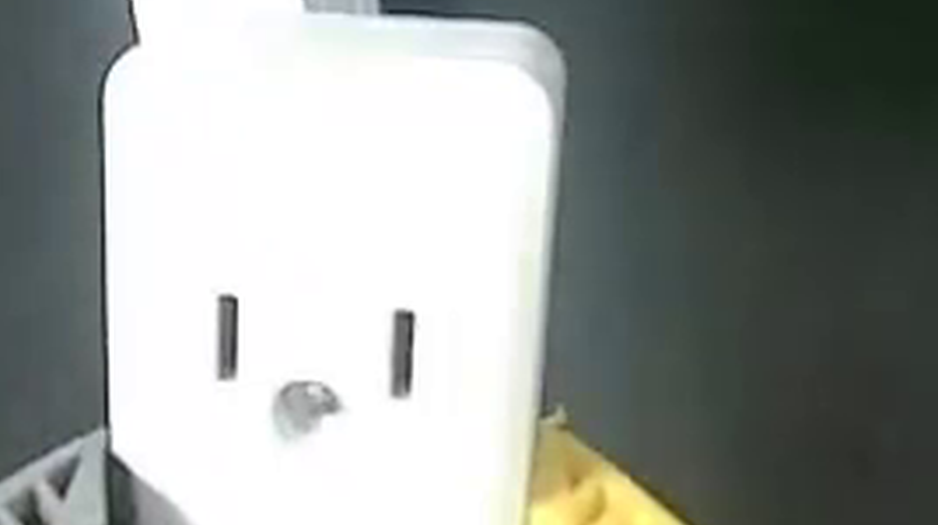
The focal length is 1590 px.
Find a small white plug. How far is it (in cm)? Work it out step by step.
Position in the image: (330, 183)
Edges: (110, 399), (537, 399)
Size in pixels = 537 - 110 = 427 px
Real size ~ 3.2 cm
Distance from the camera = focal length * real size / size in pixels = 1590 * 3.2 / 427 = 11.9 cm
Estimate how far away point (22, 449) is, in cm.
23.5
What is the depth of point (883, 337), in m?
0.18
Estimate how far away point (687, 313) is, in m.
0.19
